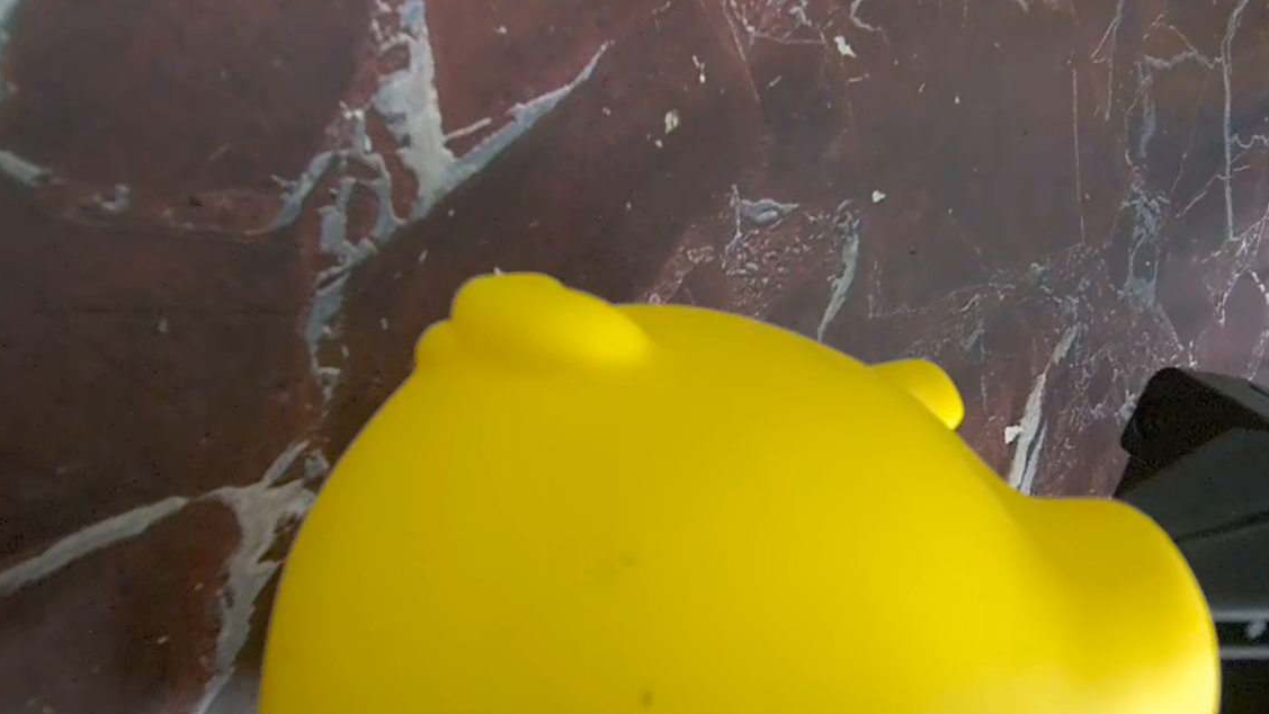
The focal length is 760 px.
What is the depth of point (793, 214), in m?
0.21
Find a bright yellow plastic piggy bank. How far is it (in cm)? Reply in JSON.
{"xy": [673, 591], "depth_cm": 6.6}
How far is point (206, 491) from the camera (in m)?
0.13
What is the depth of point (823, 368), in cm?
8.4
